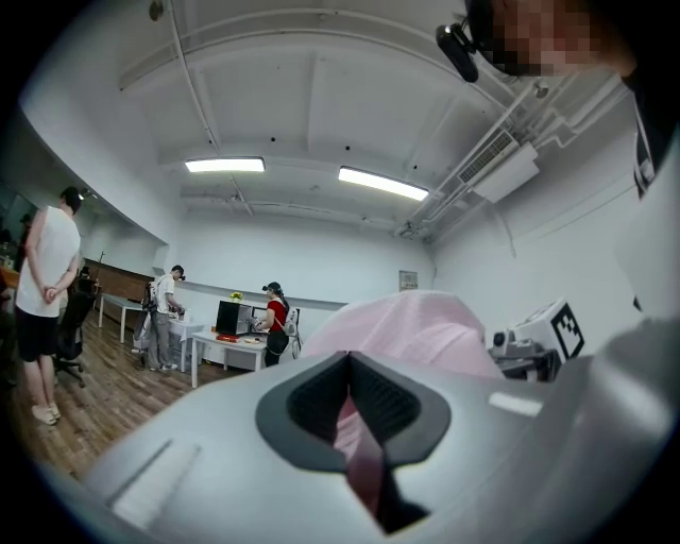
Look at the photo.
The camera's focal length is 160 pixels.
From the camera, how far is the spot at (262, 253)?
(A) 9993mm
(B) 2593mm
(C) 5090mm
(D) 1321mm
B
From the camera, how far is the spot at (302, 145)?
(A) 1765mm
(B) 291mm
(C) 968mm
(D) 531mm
A
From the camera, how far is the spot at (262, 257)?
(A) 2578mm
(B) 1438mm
A
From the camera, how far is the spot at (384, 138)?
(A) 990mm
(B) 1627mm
B
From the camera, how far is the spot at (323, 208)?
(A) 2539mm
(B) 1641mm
A
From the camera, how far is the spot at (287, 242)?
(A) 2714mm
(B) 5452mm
A
